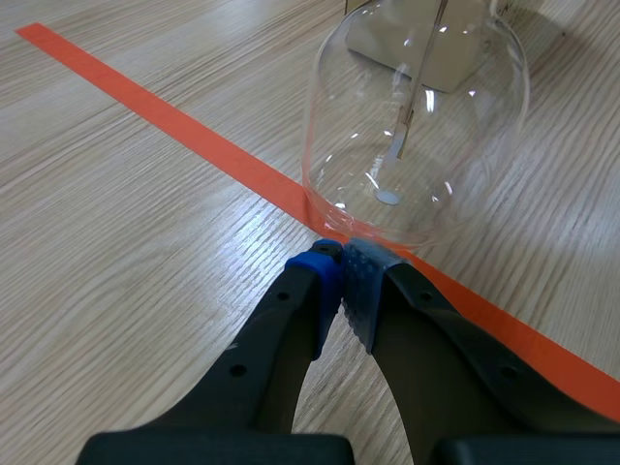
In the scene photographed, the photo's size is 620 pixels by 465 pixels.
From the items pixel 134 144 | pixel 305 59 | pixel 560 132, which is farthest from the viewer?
pixel 305 59

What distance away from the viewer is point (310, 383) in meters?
0.151

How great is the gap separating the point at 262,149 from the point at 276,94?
5.5 cm

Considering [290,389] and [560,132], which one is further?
[560,132]

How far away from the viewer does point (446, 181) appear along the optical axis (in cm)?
21.8

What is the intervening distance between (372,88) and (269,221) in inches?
5.26

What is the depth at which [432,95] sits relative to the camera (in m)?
0.263

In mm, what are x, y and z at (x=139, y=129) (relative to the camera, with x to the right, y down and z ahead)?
(-107, -68, 233)

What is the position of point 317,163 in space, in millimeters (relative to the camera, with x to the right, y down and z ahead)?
(2, -45, 221)

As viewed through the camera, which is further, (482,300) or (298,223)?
(298,223)

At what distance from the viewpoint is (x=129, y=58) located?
0.275 m

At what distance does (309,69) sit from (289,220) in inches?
5.46

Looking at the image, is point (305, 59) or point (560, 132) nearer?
point (560, 132)

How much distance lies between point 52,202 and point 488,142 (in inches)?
10.00

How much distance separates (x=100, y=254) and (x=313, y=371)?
11.5 cm

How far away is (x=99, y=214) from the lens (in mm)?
195

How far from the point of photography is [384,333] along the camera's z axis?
0.124 metres

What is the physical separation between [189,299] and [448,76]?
0.728ft

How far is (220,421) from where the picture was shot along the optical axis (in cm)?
6.7

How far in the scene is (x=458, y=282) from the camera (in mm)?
181

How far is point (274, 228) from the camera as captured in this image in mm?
194

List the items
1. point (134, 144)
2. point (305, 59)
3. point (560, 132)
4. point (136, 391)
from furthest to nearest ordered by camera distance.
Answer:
point (305, 59), point (560, 132), point (134, 144), point (136, 391)

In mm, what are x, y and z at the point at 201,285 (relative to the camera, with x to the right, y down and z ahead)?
(-51, 20, 174)
